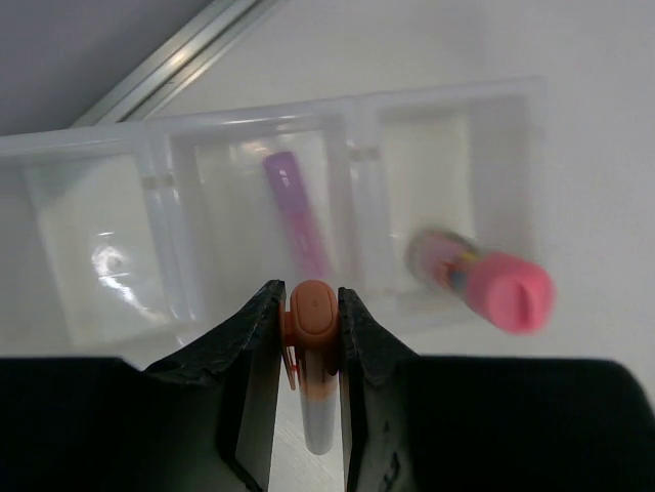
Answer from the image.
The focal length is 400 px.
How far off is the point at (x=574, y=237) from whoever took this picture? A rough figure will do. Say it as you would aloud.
Thirty-six centimetres.
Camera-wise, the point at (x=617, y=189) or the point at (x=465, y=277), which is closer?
The point at (x=465, y=277).
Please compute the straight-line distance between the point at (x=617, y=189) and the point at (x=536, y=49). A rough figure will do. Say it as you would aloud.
Fifteen centimetres.
